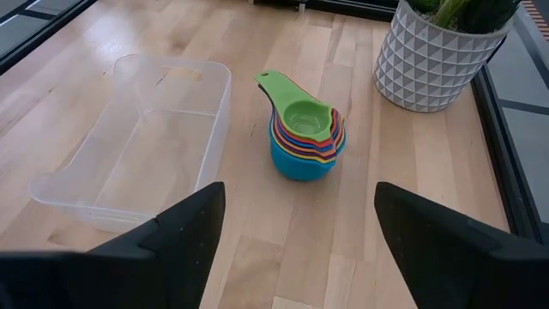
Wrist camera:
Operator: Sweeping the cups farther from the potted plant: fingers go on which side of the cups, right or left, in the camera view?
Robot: right
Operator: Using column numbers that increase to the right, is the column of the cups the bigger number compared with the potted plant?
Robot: no
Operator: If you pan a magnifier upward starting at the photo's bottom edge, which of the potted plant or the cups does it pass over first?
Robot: the cups
